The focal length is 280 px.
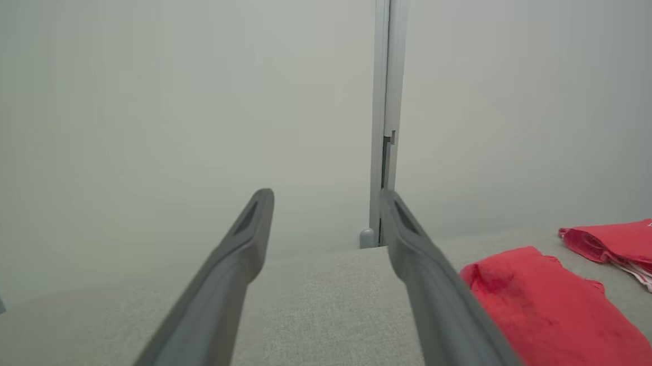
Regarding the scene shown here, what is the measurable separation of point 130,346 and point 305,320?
0.178 m

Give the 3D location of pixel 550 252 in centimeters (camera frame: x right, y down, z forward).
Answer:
(34.2, 10.6, 39.8)

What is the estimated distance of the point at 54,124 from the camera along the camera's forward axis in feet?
1.786

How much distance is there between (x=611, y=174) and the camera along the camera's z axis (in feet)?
2.597

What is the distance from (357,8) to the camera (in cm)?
55.7

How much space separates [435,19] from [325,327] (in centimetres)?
63.7

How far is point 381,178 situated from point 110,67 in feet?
2.070

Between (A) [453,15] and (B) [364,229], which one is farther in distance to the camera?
(B) [364,229]

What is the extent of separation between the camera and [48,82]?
1.699ft

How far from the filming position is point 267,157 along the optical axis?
0.631m

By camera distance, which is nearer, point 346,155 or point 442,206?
point 346,155

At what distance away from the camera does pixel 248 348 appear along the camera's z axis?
267 millimetres

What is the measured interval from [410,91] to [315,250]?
1.524 feet

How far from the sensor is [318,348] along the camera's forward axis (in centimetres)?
26.2

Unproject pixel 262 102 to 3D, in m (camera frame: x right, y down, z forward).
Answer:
(-0.135, -0.173, 0.591)

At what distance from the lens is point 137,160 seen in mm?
592

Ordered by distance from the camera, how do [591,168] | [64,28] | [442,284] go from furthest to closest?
[591,168] > [64,28] > [442,284]
